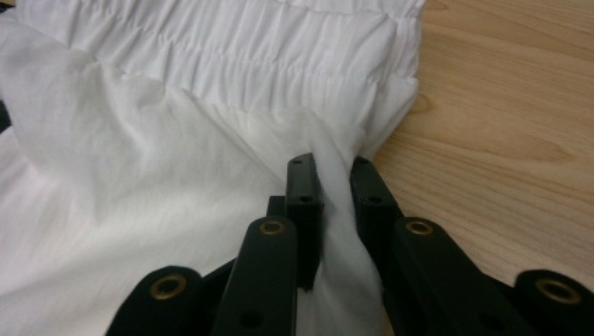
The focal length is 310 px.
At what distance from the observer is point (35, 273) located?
4.03 inches

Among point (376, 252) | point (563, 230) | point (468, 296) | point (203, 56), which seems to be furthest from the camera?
point (203, 56)

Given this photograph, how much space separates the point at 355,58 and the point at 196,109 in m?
0.07

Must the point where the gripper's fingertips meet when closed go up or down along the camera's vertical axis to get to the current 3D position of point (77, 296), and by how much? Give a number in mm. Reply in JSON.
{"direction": "down", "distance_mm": 34}

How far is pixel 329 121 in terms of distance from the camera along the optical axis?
0.10m

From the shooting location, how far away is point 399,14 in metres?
0.10

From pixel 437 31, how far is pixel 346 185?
113 millimetres

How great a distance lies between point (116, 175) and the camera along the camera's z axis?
0.393ft

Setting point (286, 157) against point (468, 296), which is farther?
point (286, 157)

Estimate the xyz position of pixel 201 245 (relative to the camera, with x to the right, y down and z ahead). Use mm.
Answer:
(-30, 25, 96)

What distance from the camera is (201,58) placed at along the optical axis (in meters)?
0.15

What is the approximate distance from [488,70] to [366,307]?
0.12 metres

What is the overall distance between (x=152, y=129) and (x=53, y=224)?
0.168 feet

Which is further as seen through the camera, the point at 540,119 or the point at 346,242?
the point at 540,119

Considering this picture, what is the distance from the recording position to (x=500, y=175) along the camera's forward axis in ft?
0.37

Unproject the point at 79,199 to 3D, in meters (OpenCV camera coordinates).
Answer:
(-0.086, 0.013, 0.120)

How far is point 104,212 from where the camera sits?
112mm

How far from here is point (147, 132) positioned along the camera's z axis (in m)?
0.13

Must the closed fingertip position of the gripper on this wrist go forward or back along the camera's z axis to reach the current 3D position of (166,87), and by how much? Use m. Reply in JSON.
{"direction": "forward", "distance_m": 0.040}

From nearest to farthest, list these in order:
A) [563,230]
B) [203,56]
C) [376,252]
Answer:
1. [376,252]
2. [563,230]
3. [203,56]

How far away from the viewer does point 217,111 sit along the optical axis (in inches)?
5.26

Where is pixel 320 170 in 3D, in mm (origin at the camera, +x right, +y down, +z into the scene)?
(7, 1, 90)

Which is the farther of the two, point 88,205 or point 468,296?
point 88,205

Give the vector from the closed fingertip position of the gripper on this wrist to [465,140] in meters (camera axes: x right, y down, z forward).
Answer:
(0.059, -0.017, 0.010)

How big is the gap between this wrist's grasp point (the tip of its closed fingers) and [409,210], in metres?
0.03

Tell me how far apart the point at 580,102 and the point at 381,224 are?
11.4 cm
